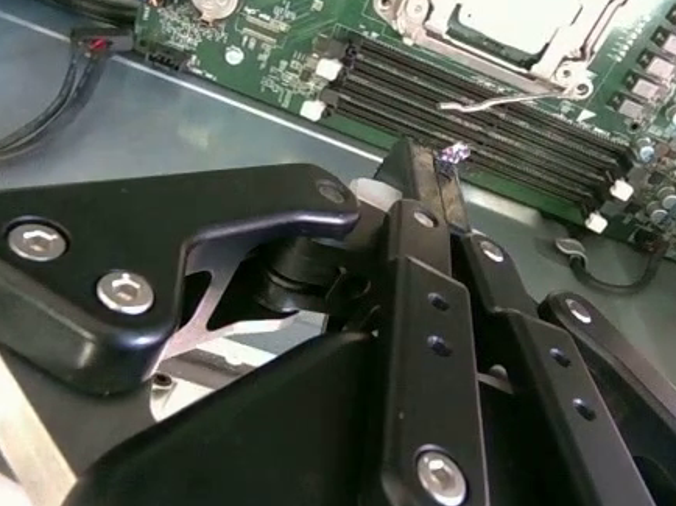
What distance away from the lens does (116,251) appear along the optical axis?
0.08m

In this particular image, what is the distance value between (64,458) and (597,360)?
0.272 feet

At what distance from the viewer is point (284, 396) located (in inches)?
2.94

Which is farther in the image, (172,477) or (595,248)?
(595,248)

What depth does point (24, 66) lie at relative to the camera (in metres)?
0.24

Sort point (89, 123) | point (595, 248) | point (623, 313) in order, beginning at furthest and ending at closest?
1. point (595, 248)
2. point (623, 313)
3. point (89, 123)

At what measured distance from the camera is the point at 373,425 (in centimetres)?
7.1

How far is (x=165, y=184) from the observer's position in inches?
3.71

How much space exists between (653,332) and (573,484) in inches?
8.83

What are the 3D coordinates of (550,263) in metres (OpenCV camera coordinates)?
(0.099, 0.005, 0.283)

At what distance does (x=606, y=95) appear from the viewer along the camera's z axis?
10.30 inches

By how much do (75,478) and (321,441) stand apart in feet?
0.08

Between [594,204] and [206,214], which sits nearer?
[206,214]

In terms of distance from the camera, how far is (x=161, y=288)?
0.08 metres

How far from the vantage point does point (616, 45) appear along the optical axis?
0.812 feet

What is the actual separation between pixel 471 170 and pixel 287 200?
20.3cm

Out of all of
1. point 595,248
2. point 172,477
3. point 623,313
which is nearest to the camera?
point 172,477

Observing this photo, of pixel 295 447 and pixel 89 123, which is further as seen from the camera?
pixel 89 123

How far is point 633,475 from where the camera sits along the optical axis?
0.247 feet

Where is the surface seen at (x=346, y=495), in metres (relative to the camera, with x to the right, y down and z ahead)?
(0.001, 0.025, 0.066)

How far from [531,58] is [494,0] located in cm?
3.1

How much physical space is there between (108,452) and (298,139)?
224mm

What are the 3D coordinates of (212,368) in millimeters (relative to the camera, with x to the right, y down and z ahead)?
(-33, 30, 167)
